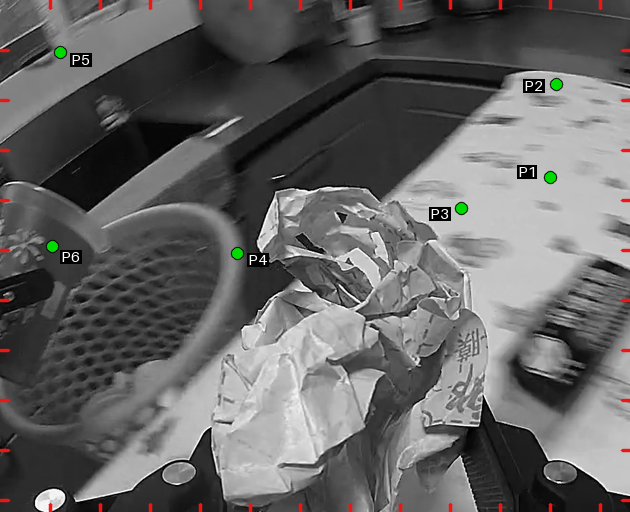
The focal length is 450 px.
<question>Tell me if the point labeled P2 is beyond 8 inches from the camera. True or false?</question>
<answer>true</answer>
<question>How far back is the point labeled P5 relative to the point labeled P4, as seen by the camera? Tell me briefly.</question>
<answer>Roughly 18.1 inches farther from the camera.</answer>
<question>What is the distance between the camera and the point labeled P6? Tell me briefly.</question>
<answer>Close to 9.7 inches.</answer>
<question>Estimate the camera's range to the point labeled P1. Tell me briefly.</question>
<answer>Around 13.6 inches.</answer>
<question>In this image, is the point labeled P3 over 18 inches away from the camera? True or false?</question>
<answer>false</answer>
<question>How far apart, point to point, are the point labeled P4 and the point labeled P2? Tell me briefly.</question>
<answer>Around 17.8 inches, point to point.</answer>
